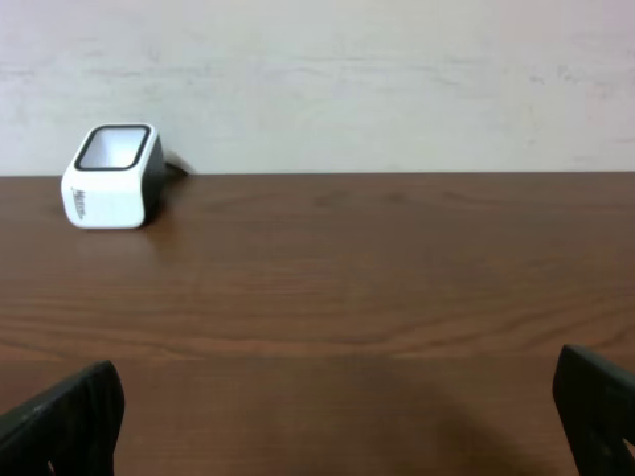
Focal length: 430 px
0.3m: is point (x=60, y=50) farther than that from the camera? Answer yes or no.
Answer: Yes.
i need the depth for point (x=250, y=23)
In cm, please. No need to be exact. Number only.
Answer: 51
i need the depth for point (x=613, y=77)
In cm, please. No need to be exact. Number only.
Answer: 52
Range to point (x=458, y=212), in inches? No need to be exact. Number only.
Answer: 20
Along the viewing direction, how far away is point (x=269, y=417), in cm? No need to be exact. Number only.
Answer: 27
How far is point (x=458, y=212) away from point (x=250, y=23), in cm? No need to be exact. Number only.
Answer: 33
